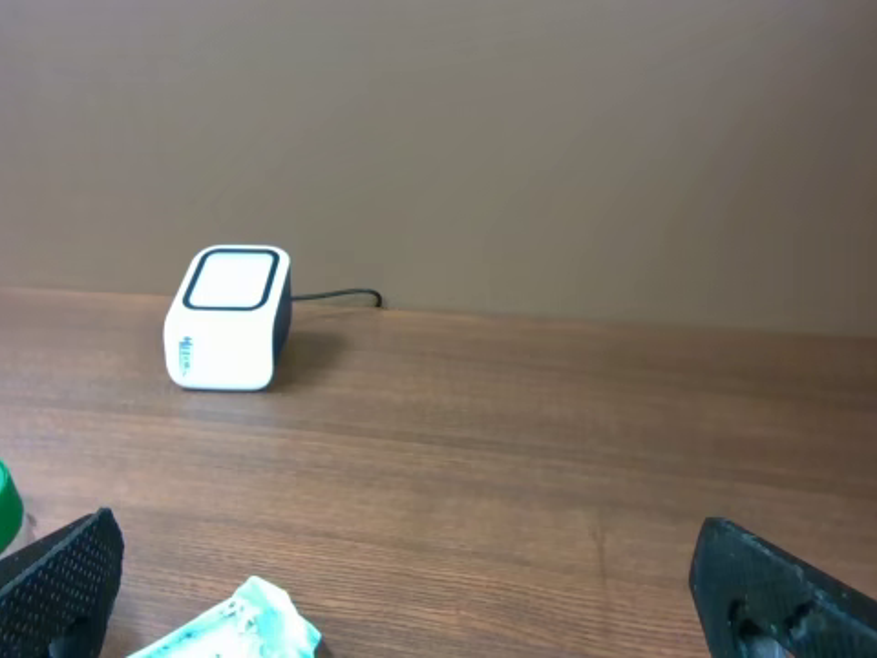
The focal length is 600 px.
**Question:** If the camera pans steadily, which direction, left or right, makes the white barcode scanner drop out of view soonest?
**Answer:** right

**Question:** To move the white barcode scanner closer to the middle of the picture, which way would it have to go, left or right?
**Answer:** right

